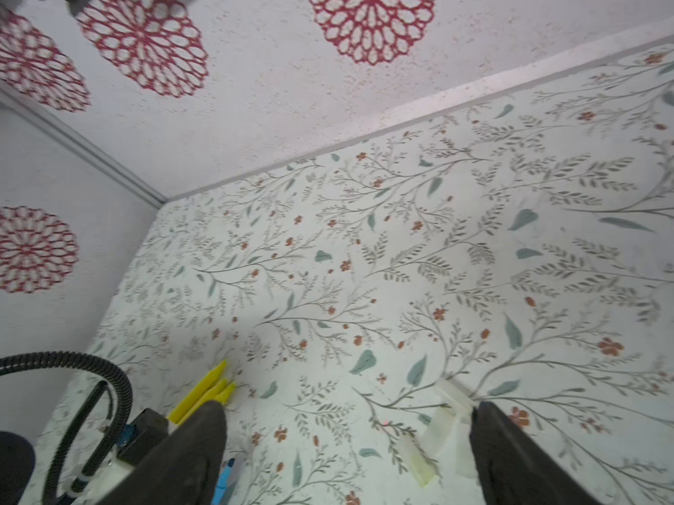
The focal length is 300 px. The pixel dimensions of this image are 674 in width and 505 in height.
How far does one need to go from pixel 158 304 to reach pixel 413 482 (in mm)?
551

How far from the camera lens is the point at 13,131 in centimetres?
66.1

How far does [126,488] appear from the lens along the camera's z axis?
64 mm

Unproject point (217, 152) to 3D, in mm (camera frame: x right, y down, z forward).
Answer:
(-268, -213, 690)

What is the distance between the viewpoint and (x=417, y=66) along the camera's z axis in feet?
1.492

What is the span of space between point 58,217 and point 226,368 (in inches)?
23.59

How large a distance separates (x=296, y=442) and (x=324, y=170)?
39.4 cm

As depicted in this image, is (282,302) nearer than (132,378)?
Yes

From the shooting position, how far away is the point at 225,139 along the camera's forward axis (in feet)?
2.146

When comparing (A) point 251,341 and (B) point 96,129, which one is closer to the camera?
(A) point 251,341

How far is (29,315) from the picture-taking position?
2.161 ft

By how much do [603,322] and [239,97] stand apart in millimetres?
608

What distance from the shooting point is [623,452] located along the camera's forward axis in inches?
8.10

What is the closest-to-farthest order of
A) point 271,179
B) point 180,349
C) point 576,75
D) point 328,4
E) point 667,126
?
1. point 667,126
2. point 576,75
3. point 328,4
4. point 180,349
5. point 271,179

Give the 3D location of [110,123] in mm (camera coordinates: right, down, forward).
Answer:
(-497, -266, 679)

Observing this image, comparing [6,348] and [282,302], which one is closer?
[282,302]

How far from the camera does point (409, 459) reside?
0.272 meters

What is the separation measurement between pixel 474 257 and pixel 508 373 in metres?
0.116

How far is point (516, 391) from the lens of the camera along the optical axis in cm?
25.3

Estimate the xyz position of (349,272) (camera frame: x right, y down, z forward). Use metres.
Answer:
(0.018, 0.025, 0.407)

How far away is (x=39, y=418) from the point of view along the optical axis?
65.5 centimetres

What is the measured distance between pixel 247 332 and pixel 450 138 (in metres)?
0.398

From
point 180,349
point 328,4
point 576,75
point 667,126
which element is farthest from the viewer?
point 180,349
